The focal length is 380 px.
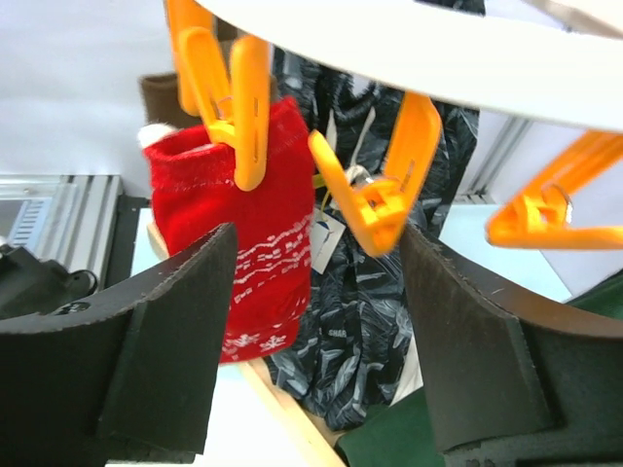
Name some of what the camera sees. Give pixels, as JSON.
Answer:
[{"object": "orange clip", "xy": [238, 107]}, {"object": "red sock", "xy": [243, 242]}]

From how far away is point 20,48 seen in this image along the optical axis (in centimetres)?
42.5

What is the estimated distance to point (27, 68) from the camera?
0.44m

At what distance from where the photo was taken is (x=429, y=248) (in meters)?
0.12

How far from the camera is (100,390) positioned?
7.1cm

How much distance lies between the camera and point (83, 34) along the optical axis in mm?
422

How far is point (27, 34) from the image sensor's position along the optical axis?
1.361 ft

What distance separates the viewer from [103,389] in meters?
0.07
